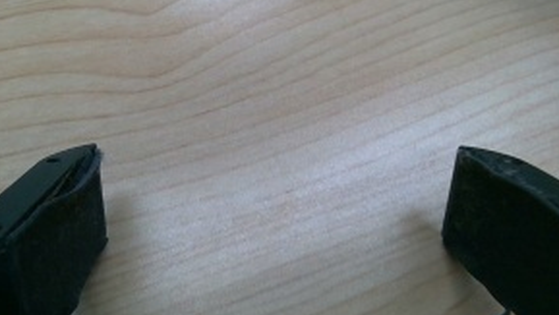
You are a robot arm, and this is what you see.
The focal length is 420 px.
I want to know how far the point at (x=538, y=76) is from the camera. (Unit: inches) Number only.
5.2
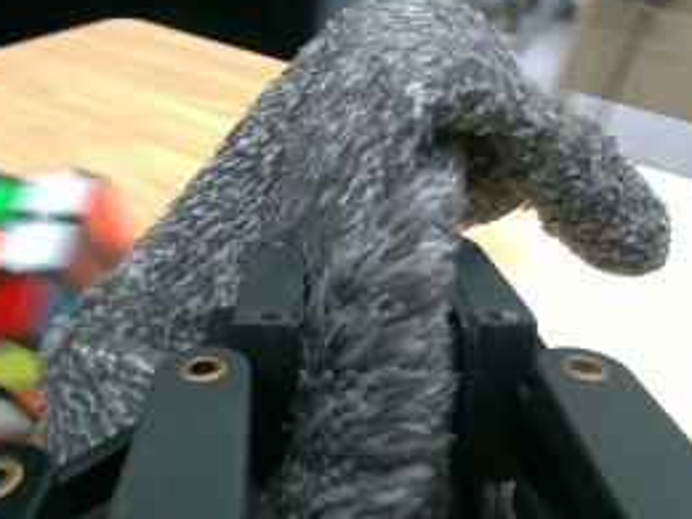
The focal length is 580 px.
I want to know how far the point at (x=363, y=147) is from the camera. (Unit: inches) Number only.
3.3
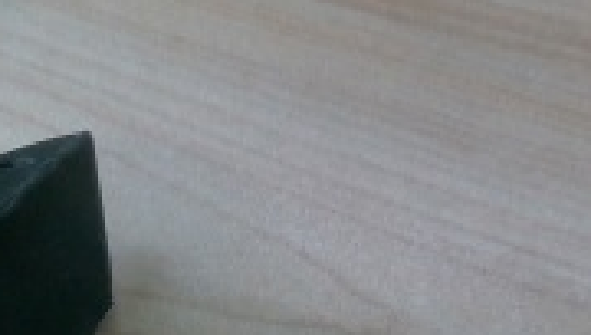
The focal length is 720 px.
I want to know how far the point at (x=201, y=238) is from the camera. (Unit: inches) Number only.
4.2
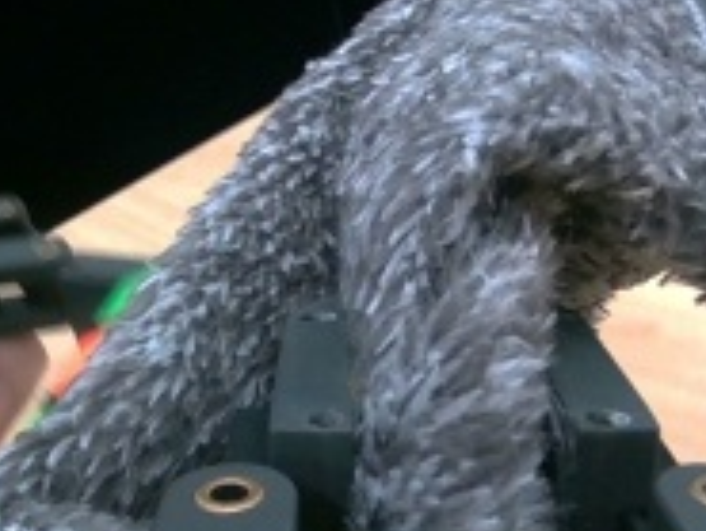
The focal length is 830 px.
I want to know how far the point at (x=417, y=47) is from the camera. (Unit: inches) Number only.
3.9
